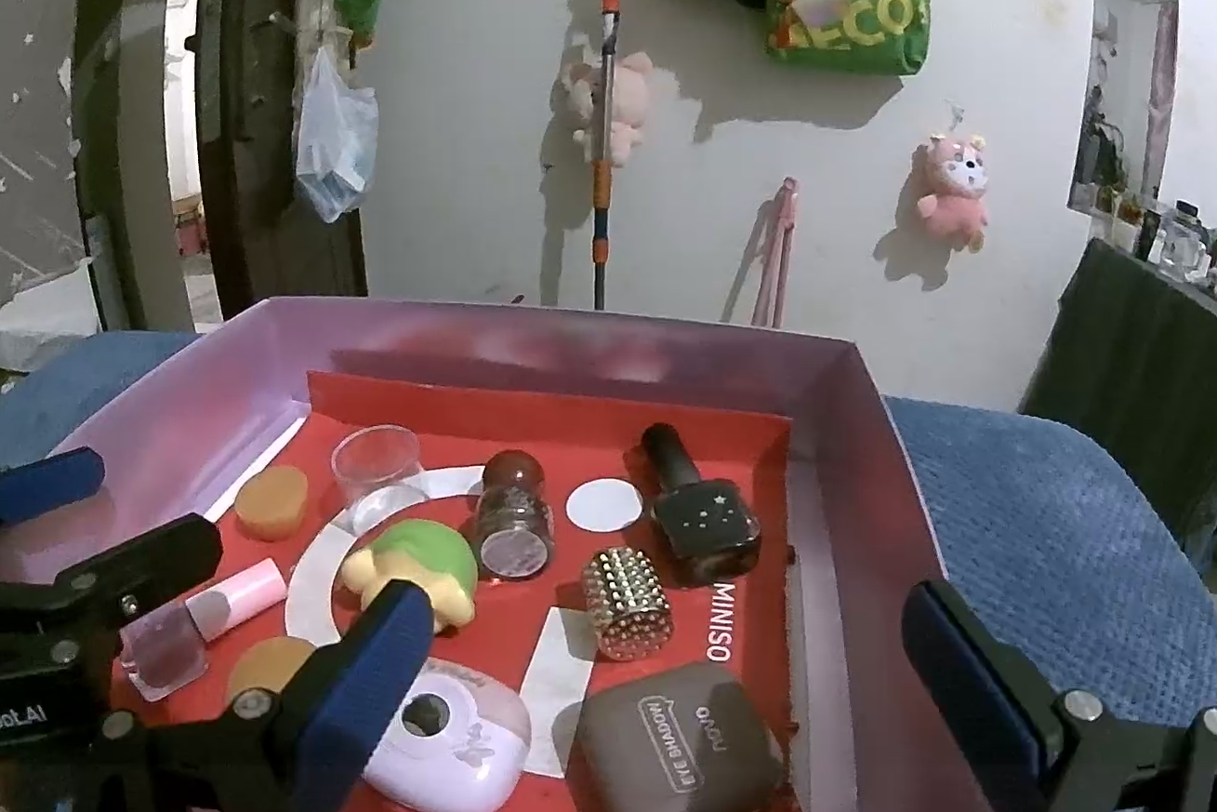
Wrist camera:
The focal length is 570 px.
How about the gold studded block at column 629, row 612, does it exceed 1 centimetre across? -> Yes
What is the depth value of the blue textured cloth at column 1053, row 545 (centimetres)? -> 23.1 centimetres
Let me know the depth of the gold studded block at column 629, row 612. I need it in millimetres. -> 166 millimetres
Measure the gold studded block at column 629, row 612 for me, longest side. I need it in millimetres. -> 37 millimetres
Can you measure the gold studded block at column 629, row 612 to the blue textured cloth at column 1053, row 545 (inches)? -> 8.4 inches
